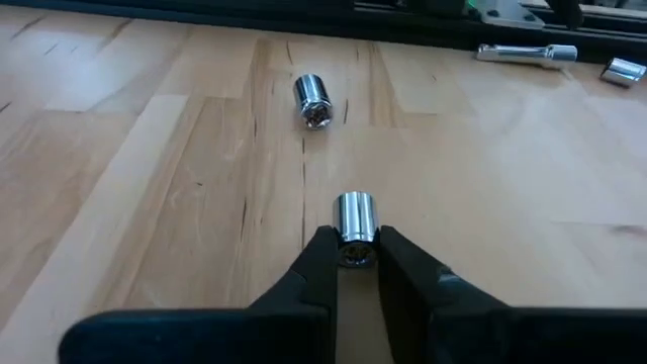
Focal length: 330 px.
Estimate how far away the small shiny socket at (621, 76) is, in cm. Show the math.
Actual size ≈ 1.5 cm
Edges: (619, 85), (626, 61)
Apparent size = √((626 - 619)² + (85 - 61)²) = 25 px
Distance = focal length × actual size / apparent size = 330 × 1.5 / 25 = 19.8 cm
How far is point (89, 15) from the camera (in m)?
0.18
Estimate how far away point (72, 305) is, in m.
0.07
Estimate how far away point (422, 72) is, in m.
0.18
